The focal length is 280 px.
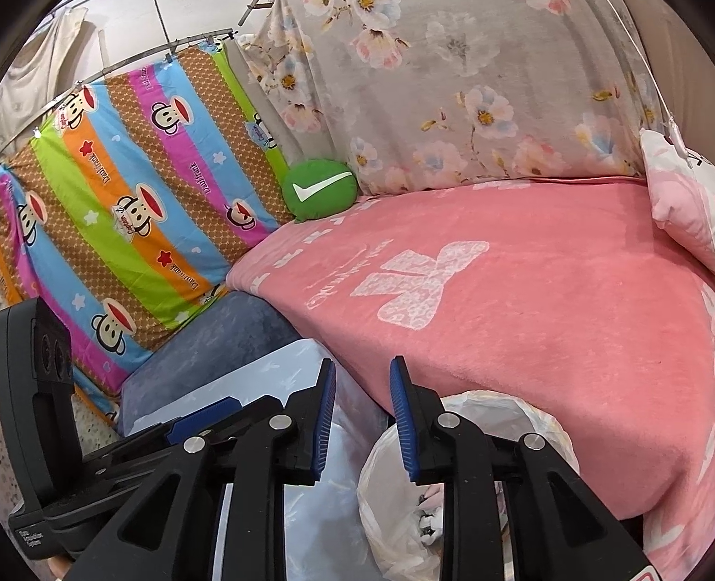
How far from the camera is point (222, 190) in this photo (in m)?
1.07

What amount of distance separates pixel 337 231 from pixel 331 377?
927mm

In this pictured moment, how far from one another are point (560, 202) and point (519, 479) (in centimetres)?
71.4

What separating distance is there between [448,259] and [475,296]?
142 millimetres

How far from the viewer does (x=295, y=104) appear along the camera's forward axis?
1040 mm

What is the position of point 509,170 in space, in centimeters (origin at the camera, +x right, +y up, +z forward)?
(47.4, 38.0, 74.3)

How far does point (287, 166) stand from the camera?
4.222 feet

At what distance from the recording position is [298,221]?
133.4 cm

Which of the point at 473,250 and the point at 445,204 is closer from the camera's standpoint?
the point at 473,250

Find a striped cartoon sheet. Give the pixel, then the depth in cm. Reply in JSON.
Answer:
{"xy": [131, 198], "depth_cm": 78.2}

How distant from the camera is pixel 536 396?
26.5cm

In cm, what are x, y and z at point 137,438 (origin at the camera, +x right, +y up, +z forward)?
(-14.0, -9.1, 12.0)

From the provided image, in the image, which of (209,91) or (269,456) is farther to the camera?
(209,91)

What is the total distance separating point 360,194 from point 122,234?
41.91 inches

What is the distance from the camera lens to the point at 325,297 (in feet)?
2.08

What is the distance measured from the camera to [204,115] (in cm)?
93.1

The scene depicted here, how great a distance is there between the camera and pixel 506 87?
543 mm
